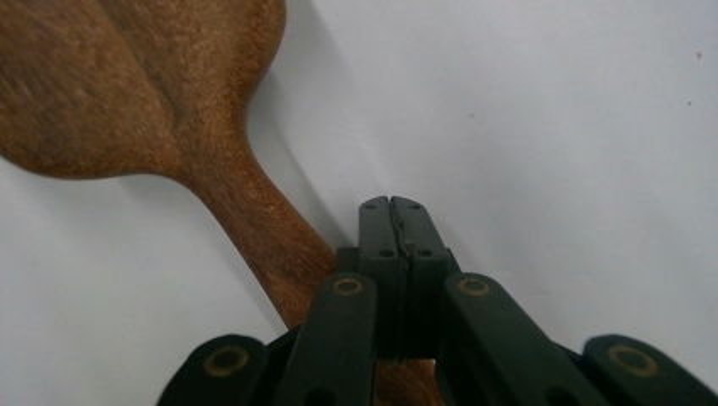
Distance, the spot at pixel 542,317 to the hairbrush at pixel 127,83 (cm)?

Close to 14.1 centimeters.

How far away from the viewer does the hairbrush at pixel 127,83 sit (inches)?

Roughly 3.4 inches from the viewpoint.

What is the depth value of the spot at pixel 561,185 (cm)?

Close to 12.6 centimeters.

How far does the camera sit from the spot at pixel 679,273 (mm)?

It's 127 millimeters away.

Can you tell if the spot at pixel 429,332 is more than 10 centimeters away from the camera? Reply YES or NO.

NO

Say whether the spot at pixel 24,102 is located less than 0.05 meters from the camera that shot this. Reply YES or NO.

NO

